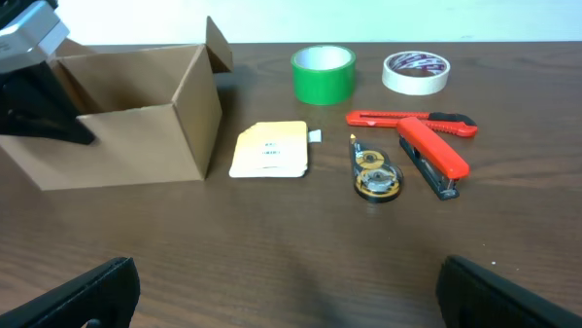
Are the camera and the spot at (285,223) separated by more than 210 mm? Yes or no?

Yes.

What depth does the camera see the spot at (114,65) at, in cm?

About 37.8 cm.

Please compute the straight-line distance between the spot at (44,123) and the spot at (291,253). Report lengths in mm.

About 238 mm.

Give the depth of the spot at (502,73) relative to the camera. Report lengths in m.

About 0.459 m.

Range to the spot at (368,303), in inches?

About 9.1 in.

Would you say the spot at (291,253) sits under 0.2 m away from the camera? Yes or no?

No.

